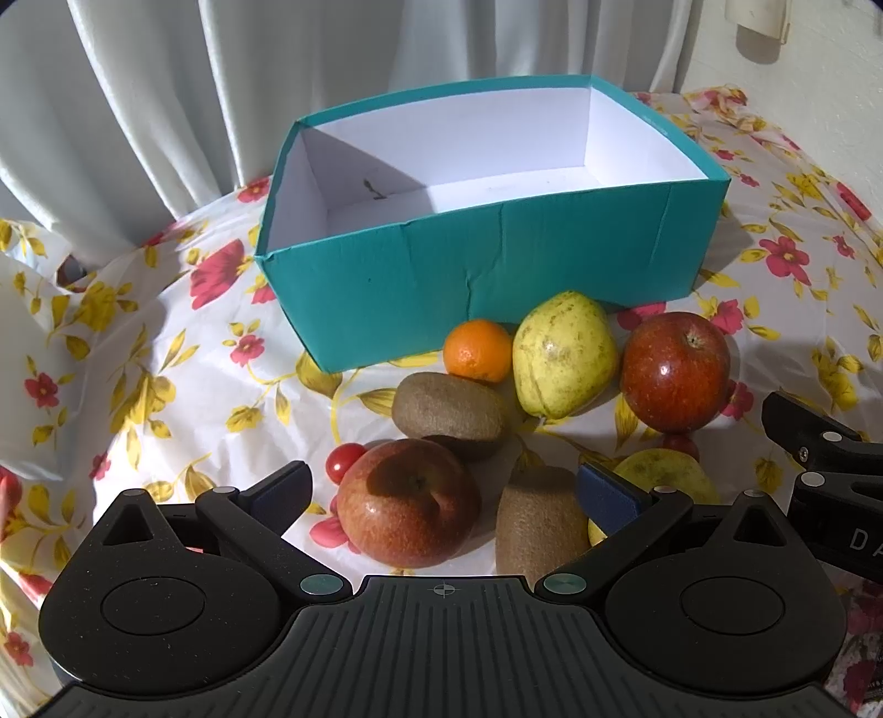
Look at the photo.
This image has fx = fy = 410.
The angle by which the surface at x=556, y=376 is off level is 49°.
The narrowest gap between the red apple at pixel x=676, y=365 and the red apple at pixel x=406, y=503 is 3.9 inches.
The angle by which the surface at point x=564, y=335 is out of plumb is 67°.
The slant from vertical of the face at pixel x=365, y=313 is 0°.
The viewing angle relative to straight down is 35°.
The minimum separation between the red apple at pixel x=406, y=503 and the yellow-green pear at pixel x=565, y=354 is 2.0 inches.
